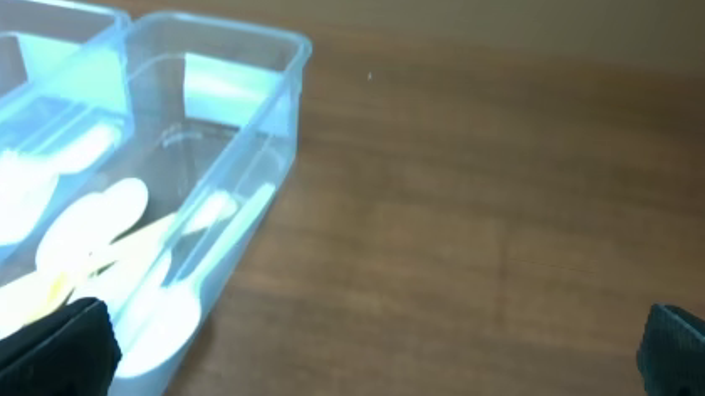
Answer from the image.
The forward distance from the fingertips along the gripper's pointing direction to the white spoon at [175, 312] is 15.3 cm.
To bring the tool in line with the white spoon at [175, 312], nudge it left.
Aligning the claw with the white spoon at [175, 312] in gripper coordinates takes 11.1 cm to the left and 14.1 cm down.
